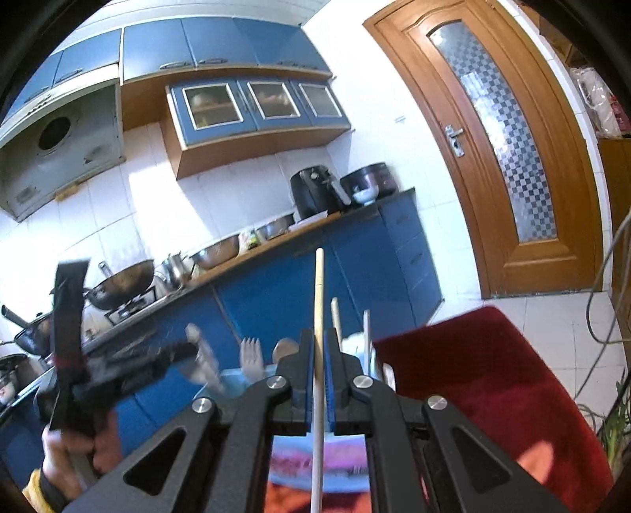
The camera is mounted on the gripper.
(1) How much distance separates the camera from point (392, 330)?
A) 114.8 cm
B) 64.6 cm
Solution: A)
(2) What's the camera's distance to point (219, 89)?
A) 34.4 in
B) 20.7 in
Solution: A)
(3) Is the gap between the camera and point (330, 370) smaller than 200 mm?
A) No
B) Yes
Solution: B)
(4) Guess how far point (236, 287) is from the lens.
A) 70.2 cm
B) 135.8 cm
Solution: A)
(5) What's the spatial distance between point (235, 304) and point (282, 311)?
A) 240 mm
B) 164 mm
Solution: B)
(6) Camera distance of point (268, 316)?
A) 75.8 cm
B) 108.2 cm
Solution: A)
